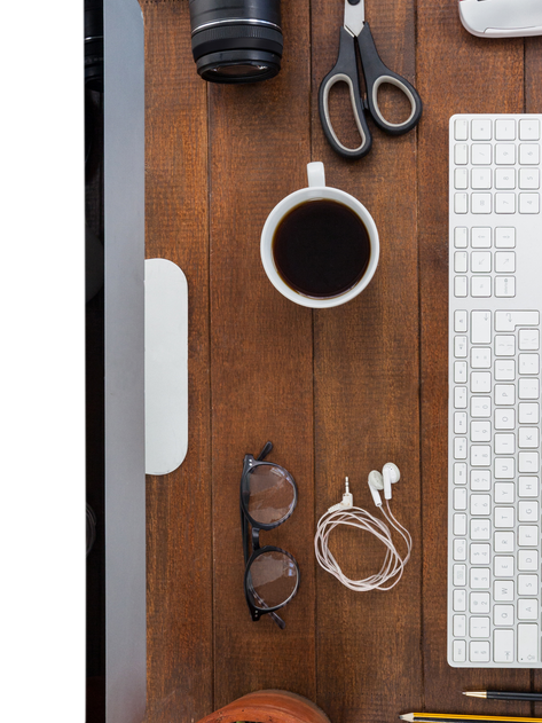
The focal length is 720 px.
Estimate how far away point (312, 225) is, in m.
0.716
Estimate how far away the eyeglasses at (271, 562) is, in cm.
80.2
